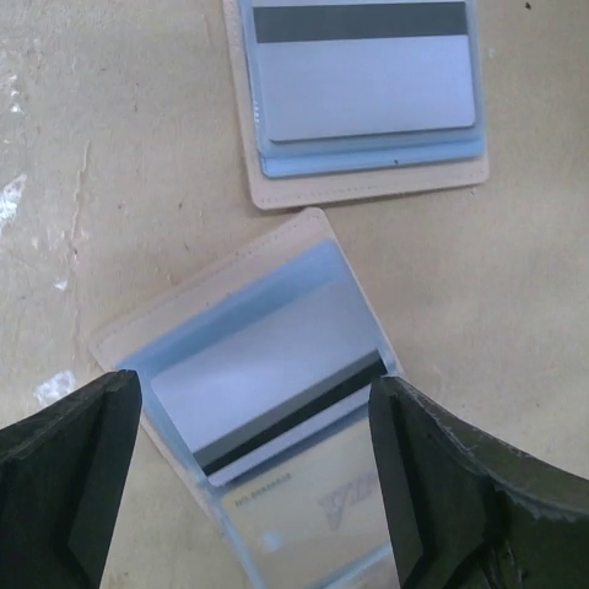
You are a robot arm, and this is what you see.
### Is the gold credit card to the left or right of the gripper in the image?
right

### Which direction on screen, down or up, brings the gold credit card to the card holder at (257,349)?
up

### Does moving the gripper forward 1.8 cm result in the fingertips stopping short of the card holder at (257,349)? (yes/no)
yes

